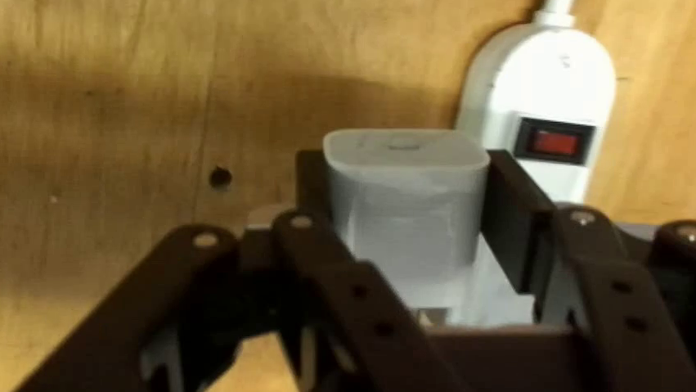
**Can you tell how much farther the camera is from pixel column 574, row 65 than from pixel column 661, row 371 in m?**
0.139

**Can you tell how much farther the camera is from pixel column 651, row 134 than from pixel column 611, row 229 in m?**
0.138

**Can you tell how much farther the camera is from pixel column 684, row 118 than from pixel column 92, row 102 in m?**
0.052

